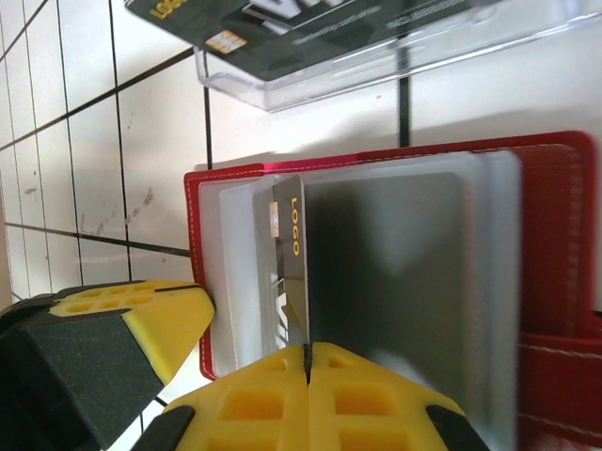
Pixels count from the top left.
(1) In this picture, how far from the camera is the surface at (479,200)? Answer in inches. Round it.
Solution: It's about 3 inches away.
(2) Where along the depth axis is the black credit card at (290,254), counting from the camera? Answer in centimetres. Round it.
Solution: Roughly 10 centimetres.
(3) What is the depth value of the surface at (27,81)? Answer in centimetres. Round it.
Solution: About 37 centimetres from the camera.
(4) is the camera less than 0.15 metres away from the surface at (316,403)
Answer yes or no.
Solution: yes
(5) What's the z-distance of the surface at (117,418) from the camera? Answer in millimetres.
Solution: Looks like 146 millimetres.
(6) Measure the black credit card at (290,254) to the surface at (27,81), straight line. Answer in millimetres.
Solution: Approximately 414 millimetres.
